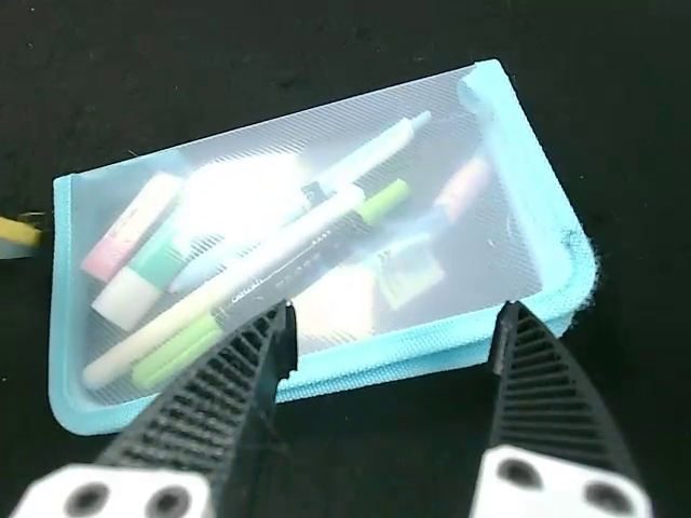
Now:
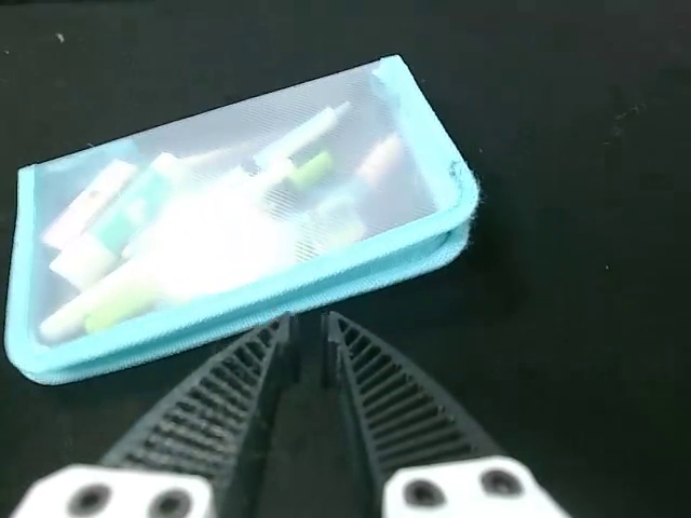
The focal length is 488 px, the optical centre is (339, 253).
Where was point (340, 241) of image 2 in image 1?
[414, 290]
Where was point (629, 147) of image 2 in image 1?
out of view
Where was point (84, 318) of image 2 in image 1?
[132, 365]
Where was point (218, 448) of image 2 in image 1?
on the gripper
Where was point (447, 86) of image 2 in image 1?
[545, 96]
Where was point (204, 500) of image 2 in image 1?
on the gripper
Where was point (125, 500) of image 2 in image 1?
on the gripper
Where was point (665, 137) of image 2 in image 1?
out of view
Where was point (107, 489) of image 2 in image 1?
on the gripper
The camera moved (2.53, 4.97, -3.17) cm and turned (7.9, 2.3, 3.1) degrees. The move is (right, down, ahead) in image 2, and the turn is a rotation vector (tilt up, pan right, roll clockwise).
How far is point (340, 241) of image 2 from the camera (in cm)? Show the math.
In image 1: (414, 290)
Lens distortion: small
Corrected for the turn = (414, 290) rotated by (-7.9, -2.3, -3.1) degrees = (399, 355)
Shift in y = 355 - 241 = 114 px
Pixels from centre = 355 - 253 = 102 px
Depth = (focal length * move down - pixels from centre * move ahead) / shift = (488 * 4.97 - 102 * (-3.17)) / 114 = (2425.36 - (-323.34)) / 114 = 2748.7 / 114 = 24.1 cm
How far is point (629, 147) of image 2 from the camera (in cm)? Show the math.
In image 1: out of view, so can't triangulate
Depth by eye: about 24.9 cm
